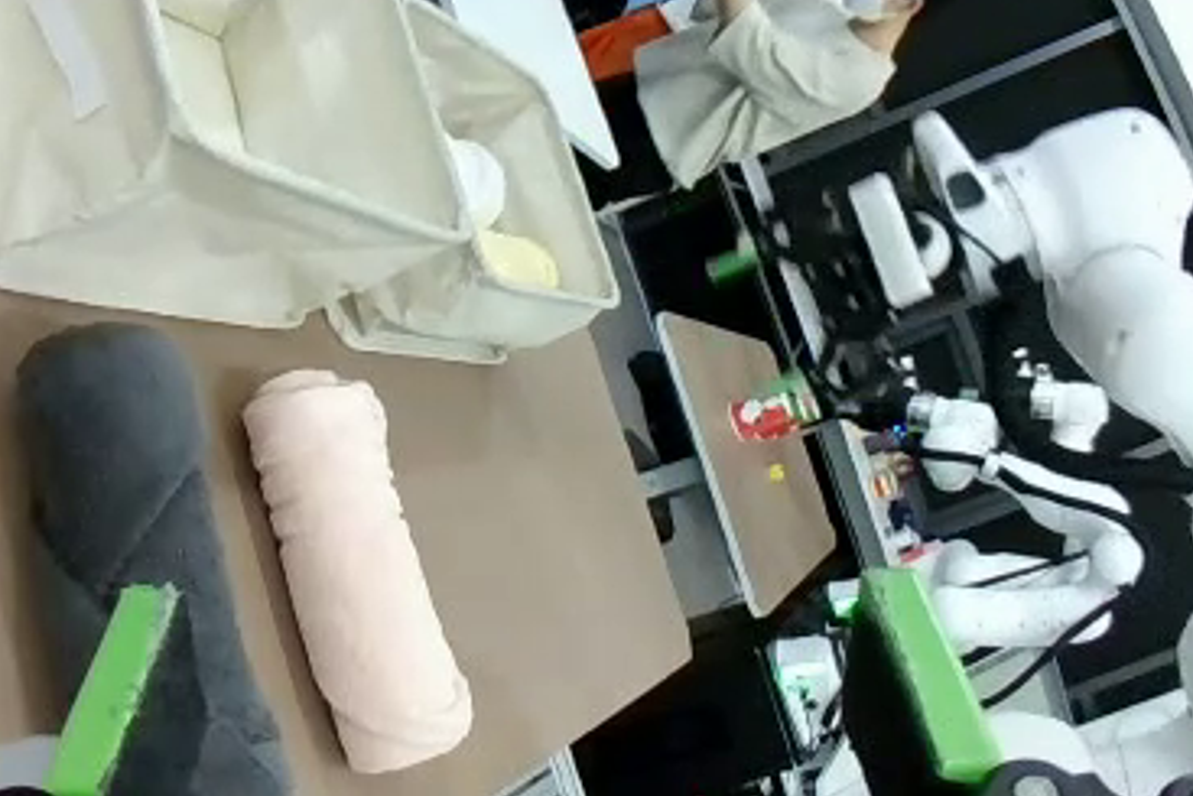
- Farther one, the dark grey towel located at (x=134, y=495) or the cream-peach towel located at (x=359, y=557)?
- Looks like the cream-peach towel.
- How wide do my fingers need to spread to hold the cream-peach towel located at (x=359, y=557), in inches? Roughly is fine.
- Close to 3 in.
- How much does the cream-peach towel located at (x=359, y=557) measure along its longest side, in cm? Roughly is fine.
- Probably 21 cm.
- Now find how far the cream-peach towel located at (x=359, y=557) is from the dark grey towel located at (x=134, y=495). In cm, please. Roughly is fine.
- Around 18 cm.
